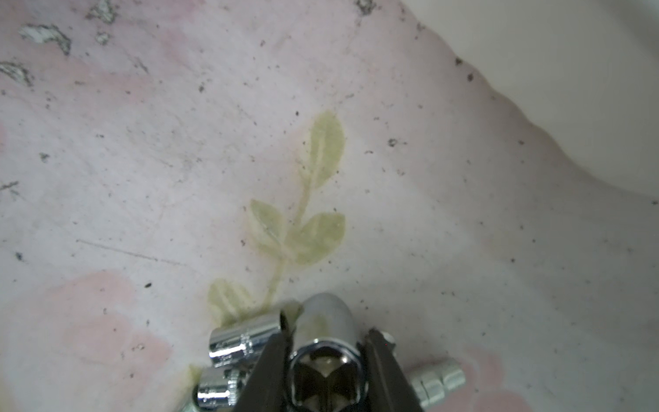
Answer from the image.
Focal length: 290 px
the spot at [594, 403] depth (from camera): 12.3 cm.
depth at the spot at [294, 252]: 11.0 cm.
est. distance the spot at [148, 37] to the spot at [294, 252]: 8.8 cm.
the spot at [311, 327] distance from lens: 9.4 cm.
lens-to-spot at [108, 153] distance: 10.2 cm.
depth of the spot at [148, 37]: 9.7 cm.
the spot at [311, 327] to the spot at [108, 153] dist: 9.0 cm.
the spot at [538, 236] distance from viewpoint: 11.3 cm.
